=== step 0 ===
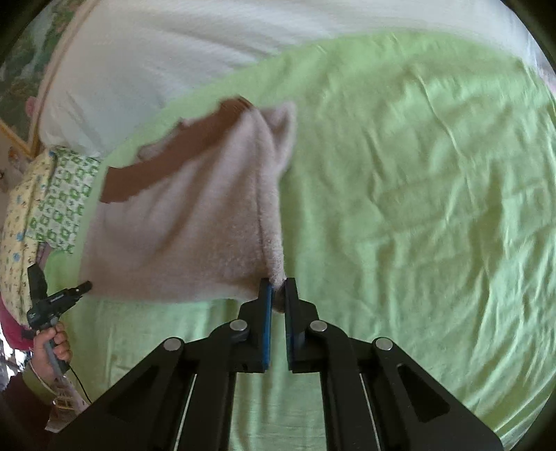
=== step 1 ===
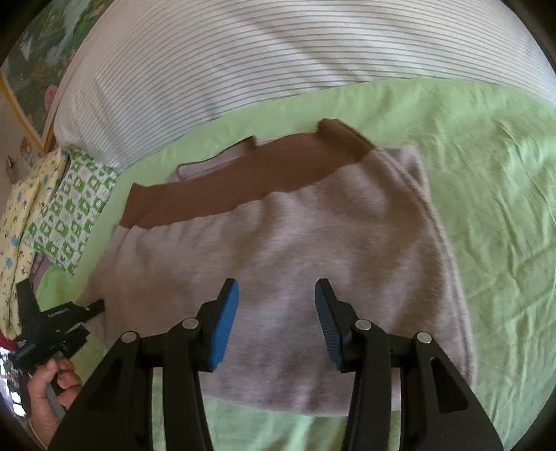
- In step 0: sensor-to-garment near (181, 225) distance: 20.6 centimeters
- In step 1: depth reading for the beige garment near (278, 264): 16.0 centimeters
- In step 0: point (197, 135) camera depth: 29.1 centimeters
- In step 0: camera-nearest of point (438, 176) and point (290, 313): Point (290, 313)
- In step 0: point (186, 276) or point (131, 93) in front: Point (186, 276)
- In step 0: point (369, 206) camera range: 16.1 centimeters
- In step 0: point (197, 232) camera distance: 18.4 centimeters
